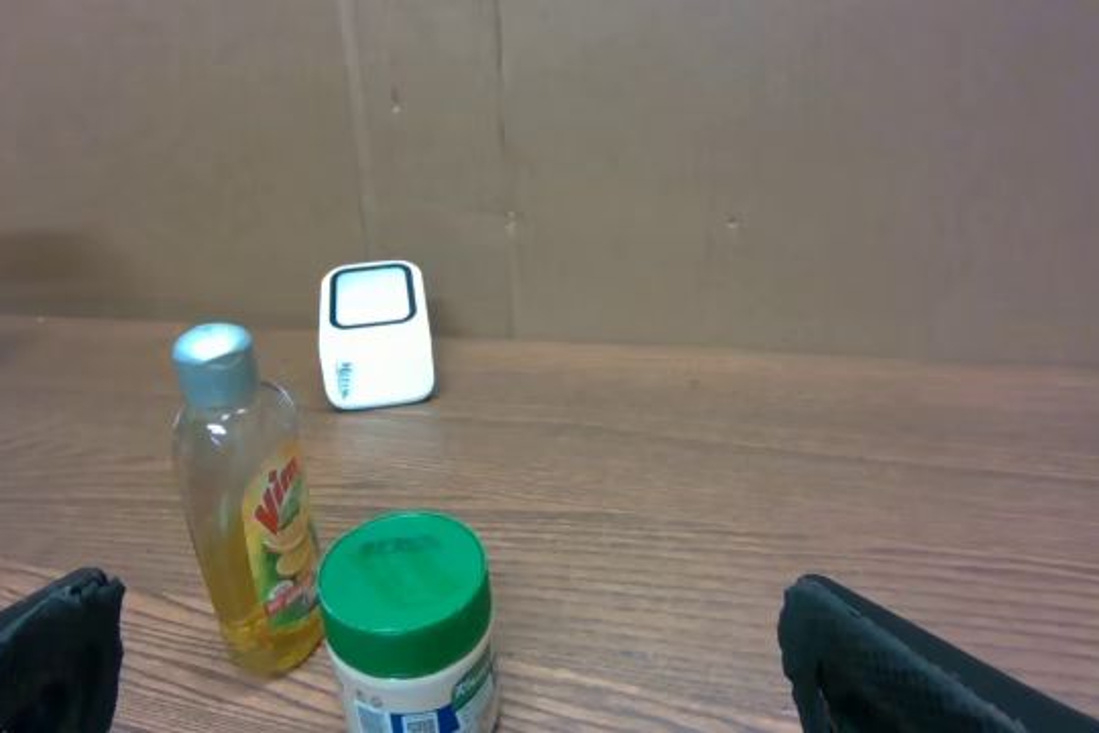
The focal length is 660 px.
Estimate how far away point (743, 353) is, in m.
0.588
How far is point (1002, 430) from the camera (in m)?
0.447
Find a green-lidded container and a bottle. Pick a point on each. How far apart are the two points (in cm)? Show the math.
Green-lidded container: pixel (406, 569), depth ≈ 25.1 cm
Bottle: pixel (239, 461), depth ≈ 27.1 cm
Offset in the image plane ≈ 8.0 cm
Depth offset = 27.1 - 25.1 = 2.0 cm
Distance = √(offset in the image plane² + depth offset²) = √(8.0² + 2.0²) = 8.2 cm
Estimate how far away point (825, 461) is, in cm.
43.2
